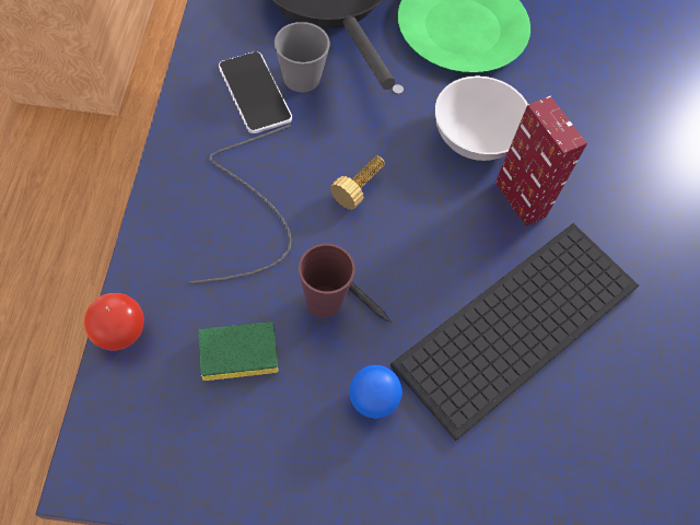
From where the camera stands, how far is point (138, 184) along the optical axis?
1.136 m

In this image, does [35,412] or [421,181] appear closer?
[421,181]

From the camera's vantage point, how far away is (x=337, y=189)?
1114 millimetres

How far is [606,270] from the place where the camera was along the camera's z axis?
110.1cm

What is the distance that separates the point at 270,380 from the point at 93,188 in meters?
1.393

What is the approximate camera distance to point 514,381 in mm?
1015

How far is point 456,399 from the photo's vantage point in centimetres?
99.5

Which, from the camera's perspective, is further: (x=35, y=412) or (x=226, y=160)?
(x=35, y=412)

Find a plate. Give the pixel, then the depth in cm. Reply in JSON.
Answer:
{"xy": [466, 32], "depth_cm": 131.3}

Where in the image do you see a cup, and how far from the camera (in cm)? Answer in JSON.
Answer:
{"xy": [302, 49], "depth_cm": 123.5}

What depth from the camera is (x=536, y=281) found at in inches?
42.61

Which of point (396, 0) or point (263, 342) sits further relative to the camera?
point (396, 0)

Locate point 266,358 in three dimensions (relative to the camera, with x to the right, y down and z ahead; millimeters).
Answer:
(-109, 124, 996)

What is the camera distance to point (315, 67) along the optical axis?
3.864 feet

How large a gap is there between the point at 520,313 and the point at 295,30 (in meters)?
0.559

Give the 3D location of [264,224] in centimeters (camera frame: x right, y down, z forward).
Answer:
(-12.5, -5.5, 111.7)

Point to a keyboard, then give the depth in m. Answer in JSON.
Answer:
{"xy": [512, 329], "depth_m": 1.046}

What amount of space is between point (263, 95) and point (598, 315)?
61.0 centimetres

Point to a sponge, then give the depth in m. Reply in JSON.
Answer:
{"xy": [237, 351], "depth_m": 0.998}

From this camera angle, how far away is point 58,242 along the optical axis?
6.922ft

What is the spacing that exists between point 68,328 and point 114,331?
3.688ft
